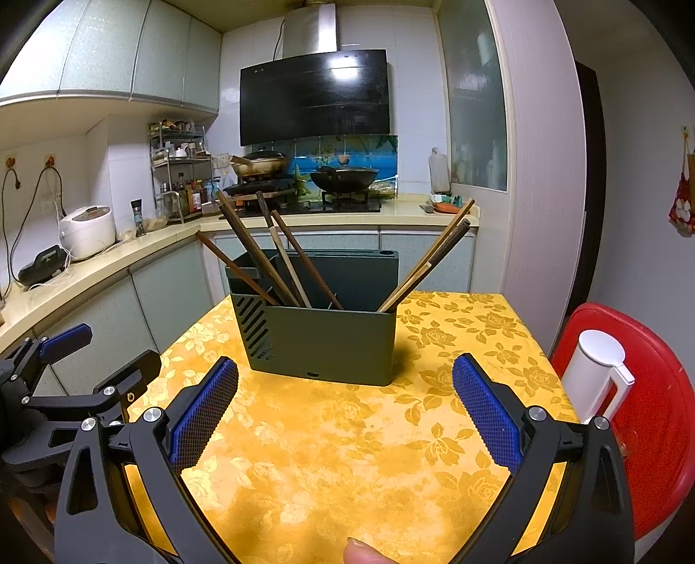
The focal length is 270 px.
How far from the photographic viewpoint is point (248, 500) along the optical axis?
0.18 meters

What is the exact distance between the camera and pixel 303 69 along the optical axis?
110.0cm

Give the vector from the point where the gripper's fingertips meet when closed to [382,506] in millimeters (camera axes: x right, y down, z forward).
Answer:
(33, 168, 52)

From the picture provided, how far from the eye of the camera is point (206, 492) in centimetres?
18.2

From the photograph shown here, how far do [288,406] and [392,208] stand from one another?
1014 millimetres

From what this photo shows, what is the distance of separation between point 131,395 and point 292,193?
1.49 metres

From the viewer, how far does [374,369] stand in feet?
1.07

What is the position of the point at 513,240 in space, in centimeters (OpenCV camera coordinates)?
(50.2, -13.3, 67.8)

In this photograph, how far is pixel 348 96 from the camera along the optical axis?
115.6 centimetres

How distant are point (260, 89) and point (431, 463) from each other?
169.9cm

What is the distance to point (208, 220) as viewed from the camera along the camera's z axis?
3.830ft

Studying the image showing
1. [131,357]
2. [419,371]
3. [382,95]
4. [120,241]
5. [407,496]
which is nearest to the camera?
[407,496]

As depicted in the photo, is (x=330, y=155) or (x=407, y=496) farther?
(x=330, y=155)

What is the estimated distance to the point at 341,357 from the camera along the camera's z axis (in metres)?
0.33

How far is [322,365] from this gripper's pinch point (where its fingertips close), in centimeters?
22.4

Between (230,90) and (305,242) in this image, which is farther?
(230,90)

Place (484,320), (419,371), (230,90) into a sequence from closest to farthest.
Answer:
(419,371)
(484,320)
(230,90)

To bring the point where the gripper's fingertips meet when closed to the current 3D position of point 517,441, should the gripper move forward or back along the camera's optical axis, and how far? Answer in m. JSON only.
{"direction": "back", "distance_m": 0.071}

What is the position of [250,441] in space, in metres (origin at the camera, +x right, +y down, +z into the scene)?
(-0.107, 0.179, 0.253)

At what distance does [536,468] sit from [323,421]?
0.914 feet

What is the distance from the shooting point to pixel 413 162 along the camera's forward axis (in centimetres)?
137.8

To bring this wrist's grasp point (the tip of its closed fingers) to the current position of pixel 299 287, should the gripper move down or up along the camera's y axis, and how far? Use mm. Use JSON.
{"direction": "up", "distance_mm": 33}

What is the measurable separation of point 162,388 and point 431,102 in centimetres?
168.9

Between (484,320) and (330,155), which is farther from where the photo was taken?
(330,155)

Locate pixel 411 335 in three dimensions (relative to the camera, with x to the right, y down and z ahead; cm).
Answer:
(11.4, 8.7, 44.5)

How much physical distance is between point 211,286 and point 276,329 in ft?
3.44

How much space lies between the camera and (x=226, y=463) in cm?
22.0
